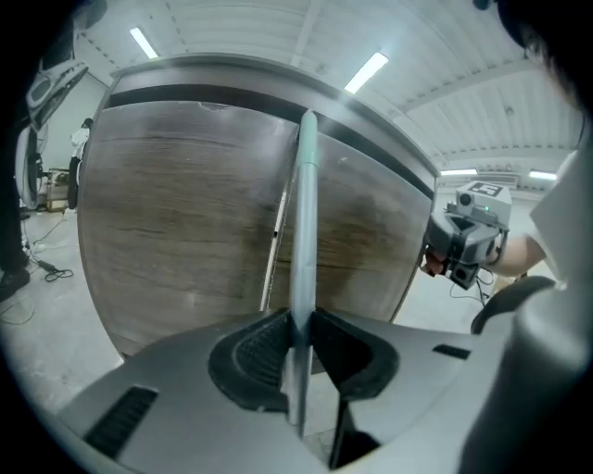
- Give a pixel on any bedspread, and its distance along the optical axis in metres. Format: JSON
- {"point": null, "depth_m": null}
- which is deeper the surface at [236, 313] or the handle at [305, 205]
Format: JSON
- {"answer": "surface at [236, 313]"}
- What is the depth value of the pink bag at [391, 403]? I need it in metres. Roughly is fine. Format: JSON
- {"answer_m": null}
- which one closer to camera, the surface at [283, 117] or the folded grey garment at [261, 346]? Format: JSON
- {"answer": null}
